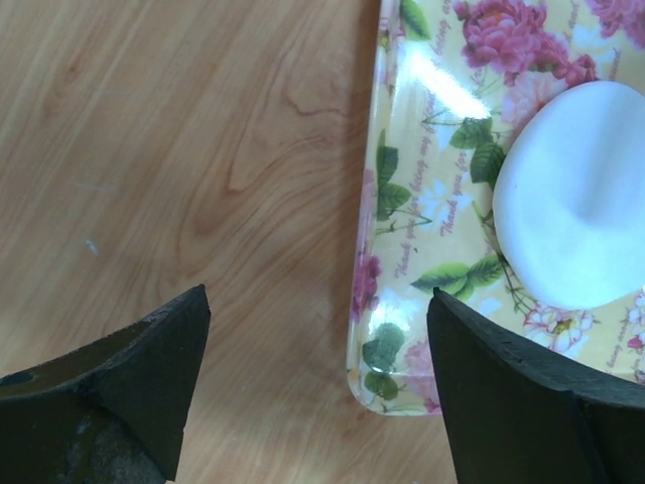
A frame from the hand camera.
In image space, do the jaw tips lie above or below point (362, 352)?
In the picture, the jaw tips are above point (362, 352).

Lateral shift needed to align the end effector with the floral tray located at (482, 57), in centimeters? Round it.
The left-right offset of the floral tray located at (482, 57) with respect to the end effector is 6 cm to the right.

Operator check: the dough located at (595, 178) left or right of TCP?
Relative to my fingers, the dough located at (595, 178) is on my right.

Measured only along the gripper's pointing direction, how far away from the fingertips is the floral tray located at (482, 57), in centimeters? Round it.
The fingertips would draw even with the floral tray located at (482, 57) after a forward move of 8 cm.

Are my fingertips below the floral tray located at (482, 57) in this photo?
Yes.

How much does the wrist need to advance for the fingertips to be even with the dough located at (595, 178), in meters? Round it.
Along the tool axis, the dough located at (595, 178) sits beyond the tool tip by 0.05 m.

